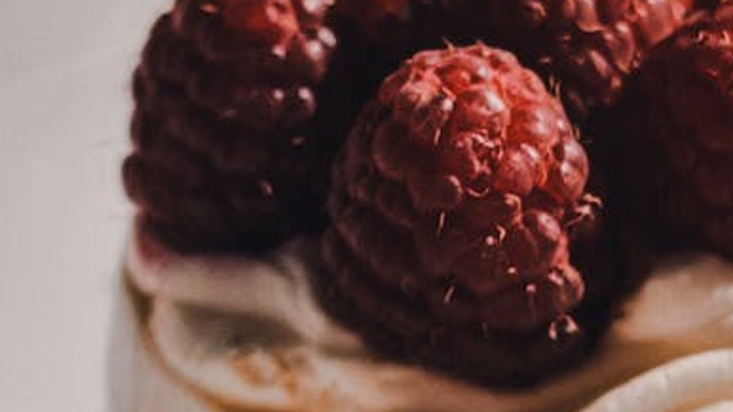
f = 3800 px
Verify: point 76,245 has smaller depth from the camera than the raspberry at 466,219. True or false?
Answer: False
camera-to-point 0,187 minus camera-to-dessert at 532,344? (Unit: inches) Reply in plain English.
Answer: Around 2.9 inches, I think.
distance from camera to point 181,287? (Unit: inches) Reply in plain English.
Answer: I'd estimate 11.2 inches.
